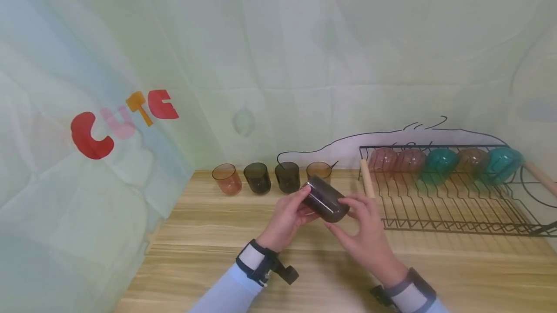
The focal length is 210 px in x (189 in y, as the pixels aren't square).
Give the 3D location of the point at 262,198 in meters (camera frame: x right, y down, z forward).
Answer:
(-0.078, 0.149, 0.675)

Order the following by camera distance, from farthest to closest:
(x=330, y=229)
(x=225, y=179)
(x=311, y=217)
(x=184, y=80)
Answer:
(x=225, y=179), (x=184, y=80), (x=311, y=217), (x=330, y=229)

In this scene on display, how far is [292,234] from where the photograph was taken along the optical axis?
0.425 m

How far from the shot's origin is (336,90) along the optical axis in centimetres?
52.1

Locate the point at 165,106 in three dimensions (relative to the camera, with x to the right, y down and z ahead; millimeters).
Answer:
(-340, -157, 594)

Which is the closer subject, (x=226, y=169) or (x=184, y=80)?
(x=184, y=80)

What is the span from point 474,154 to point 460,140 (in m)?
0.053

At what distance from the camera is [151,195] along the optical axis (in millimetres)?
581

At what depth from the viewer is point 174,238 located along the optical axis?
595 millimetres

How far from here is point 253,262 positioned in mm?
372

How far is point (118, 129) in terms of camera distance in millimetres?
483

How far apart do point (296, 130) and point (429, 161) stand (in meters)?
0.387

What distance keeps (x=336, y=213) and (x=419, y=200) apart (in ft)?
0.970

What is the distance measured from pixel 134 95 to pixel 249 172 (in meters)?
0.357

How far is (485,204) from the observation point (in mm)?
552

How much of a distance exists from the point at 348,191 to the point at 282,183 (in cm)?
21.6

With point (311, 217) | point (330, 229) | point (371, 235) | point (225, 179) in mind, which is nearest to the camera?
point (371, 235)

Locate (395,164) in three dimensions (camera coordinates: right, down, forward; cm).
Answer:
(32.1, 2.7, 62.9)

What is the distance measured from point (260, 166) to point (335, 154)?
0.798ft

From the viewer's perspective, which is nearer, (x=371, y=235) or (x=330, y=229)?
(x=371, y=235)

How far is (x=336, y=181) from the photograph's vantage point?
0.710m

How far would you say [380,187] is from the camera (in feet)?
2.027

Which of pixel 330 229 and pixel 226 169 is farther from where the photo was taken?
pixel 226 169
